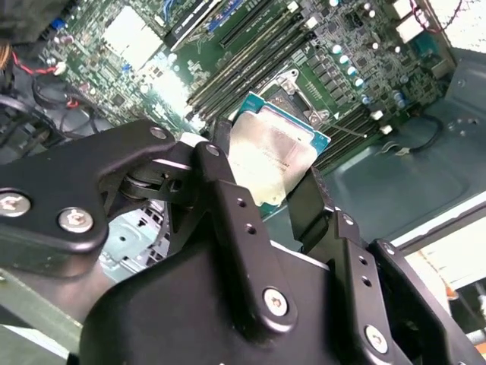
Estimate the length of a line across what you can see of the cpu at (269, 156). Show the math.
True span ≈ 4.3 cm
Edges: (229, 133), (302, 176)
Span in pixels = √((302 − 229)² + (176 − 133)²) = 85 px
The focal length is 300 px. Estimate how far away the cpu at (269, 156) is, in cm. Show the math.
Distance = focal length × true span / span in pixels = 300 × 4.3 / 85 = 15.2 cm
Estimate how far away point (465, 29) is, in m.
0.22
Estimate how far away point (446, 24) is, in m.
0.24
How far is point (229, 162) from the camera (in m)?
0.15
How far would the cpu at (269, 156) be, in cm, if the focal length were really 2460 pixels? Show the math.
Distance = focal length × true span / span in pixels = 2460 × 4.3 / 85 = 124.4 cm
